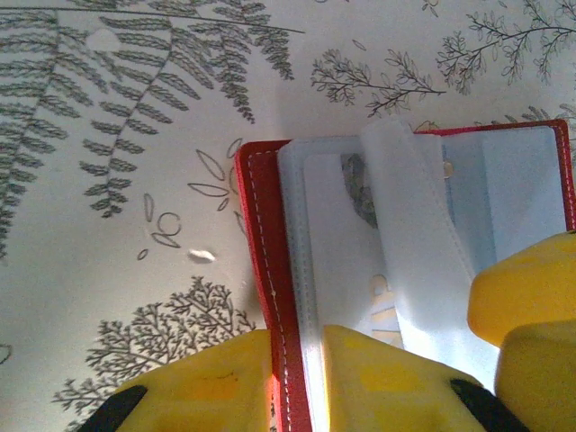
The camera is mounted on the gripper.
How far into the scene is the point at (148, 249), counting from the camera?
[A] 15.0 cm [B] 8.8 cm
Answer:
[B] 8.8 cm
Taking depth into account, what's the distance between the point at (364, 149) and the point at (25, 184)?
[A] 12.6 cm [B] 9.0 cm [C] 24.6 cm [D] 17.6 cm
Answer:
[B] 9.0 cm
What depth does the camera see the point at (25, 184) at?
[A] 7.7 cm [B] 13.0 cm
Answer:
[A] 7.7 cm
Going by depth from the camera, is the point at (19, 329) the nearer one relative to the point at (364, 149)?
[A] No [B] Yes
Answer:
[B] Yes
